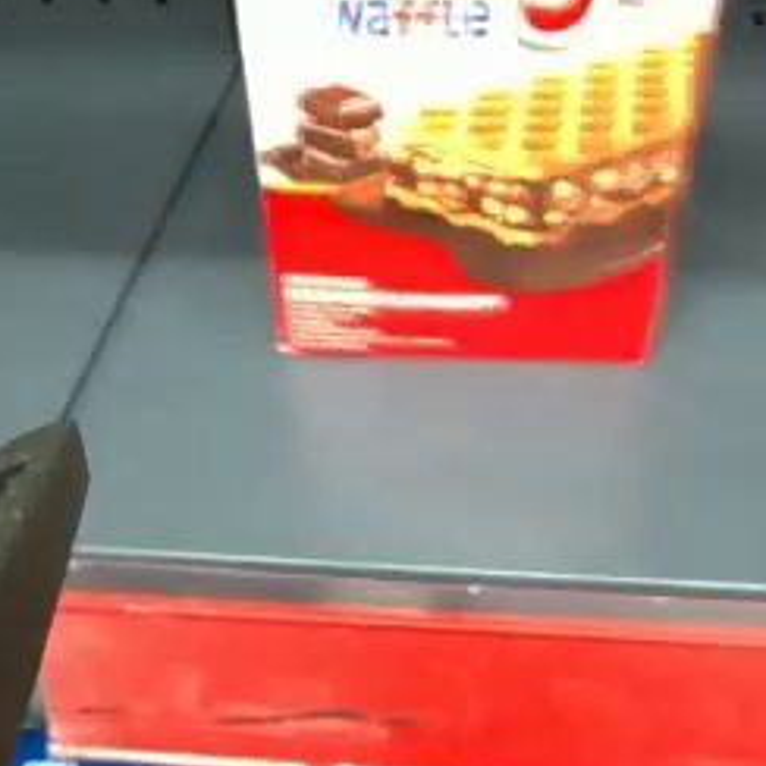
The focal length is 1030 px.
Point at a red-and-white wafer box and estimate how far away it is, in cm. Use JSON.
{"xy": [475, 130], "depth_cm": 21.7}
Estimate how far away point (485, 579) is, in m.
0.216
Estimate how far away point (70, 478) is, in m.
0.118
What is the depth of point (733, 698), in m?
0.216
